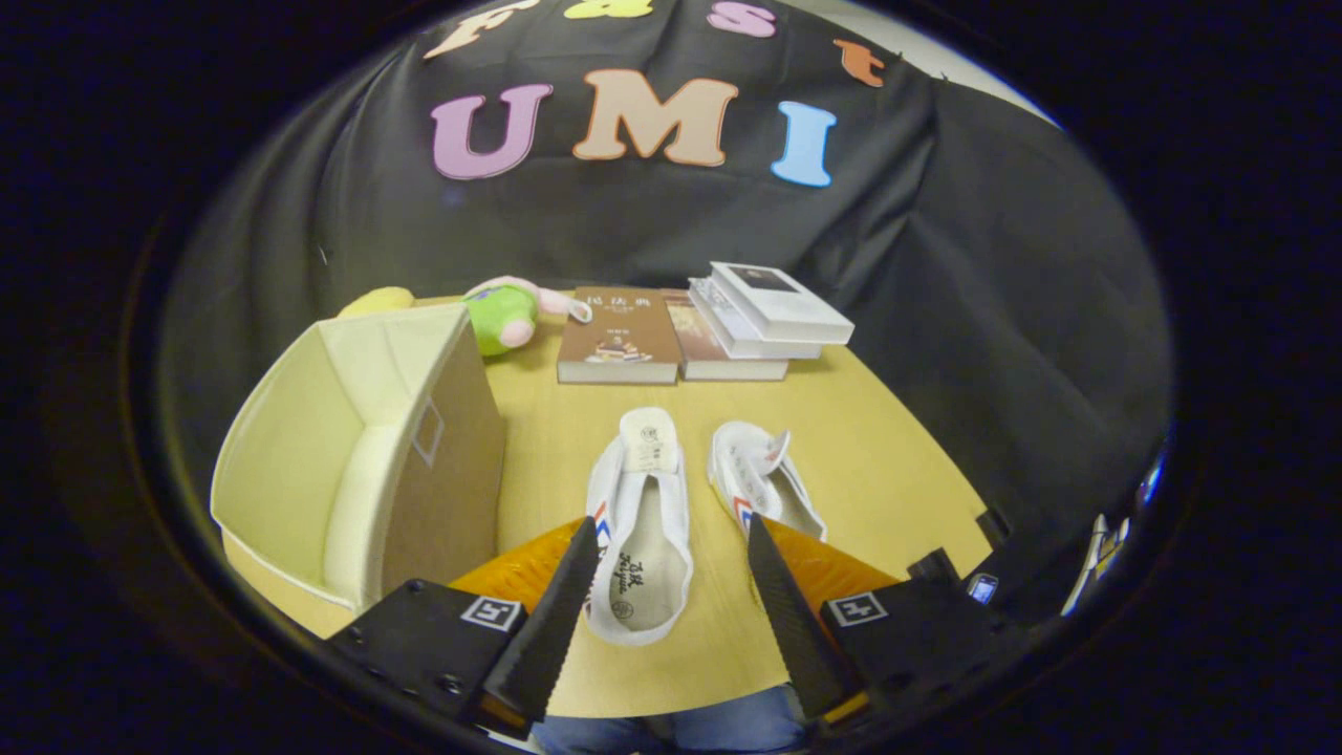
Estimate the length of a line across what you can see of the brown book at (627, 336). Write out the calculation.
Actual size ≈ 17.6 cm
Edges: (562, 336), (676, 336)
Size in pixels = 676 - 562 = 114 px
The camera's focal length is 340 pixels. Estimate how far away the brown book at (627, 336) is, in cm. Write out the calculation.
Distance = focal length · actual size / size in pixels = 340 · 17.6 / 114 = 52.5 cm
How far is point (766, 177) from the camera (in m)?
0.715
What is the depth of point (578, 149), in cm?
58.4
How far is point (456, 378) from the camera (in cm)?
22.3
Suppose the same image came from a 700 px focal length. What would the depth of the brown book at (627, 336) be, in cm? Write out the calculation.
Distance = focal length · actual size / size in pixels = 700 · 17.6 / 114 = 108.1 cm
